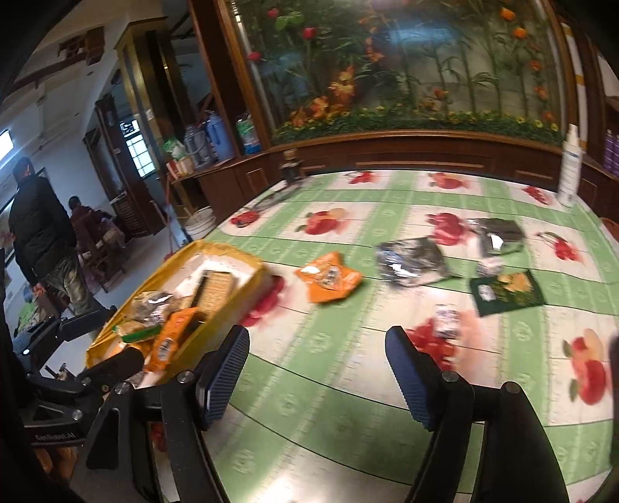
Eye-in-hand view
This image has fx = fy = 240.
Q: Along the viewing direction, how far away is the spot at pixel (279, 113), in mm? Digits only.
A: 1224
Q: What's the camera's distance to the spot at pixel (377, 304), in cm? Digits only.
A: 24.0
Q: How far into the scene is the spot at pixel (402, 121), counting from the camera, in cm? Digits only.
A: 96.7
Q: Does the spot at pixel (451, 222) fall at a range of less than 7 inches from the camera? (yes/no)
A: No.
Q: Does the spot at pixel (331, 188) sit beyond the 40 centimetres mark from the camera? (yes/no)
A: Yes.
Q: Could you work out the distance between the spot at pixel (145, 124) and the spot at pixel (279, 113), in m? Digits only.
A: 1.396
